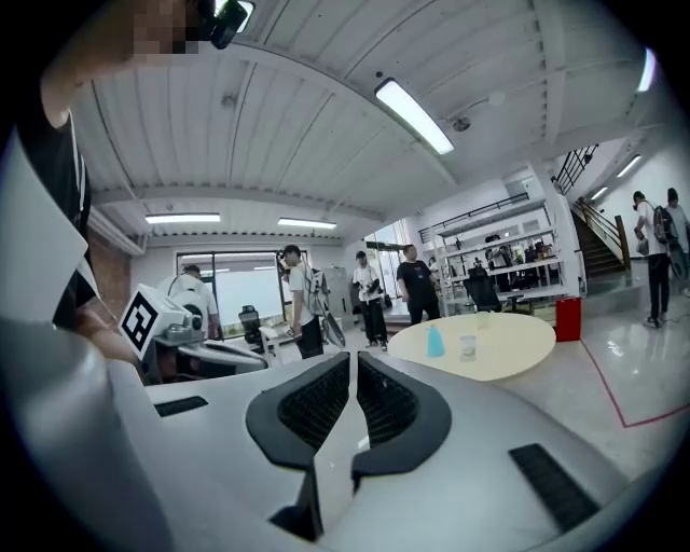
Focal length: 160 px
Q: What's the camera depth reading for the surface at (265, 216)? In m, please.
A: Around 3.06 metres.
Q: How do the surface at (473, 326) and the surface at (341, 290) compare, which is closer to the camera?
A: The surface at (473, 326).
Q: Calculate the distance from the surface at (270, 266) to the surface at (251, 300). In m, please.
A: Around 1.03 metres.
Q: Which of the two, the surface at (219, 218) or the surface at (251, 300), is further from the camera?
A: The surface at (251, 300).
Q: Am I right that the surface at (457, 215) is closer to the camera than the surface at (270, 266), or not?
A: No.
